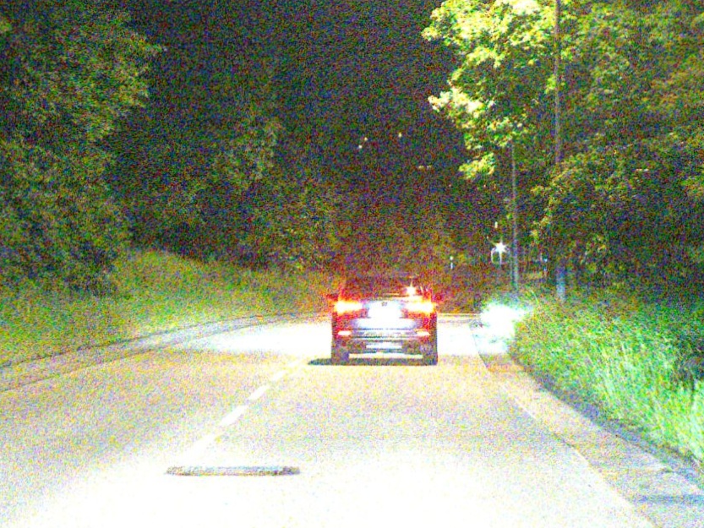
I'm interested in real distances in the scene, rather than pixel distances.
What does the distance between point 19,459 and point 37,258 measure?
99.6ft

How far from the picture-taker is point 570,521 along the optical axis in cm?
1713

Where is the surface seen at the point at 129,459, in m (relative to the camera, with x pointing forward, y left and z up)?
(22.57, 1.73, -1.51)

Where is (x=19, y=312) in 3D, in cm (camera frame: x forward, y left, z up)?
(4344, 499, -73)

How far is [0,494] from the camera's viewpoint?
18832 millimetres

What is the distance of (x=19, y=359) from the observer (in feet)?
133

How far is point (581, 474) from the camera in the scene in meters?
20.8

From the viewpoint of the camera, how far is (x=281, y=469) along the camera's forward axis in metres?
21.8

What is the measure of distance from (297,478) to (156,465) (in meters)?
1.51

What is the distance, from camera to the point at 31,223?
50.7m

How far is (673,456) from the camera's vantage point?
22443 mm

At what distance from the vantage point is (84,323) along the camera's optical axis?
4827 cm

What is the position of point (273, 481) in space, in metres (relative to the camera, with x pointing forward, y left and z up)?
(19.90, 0.54, -1.49)

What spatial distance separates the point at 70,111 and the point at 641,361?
24.4 m

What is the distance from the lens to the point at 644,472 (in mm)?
20914
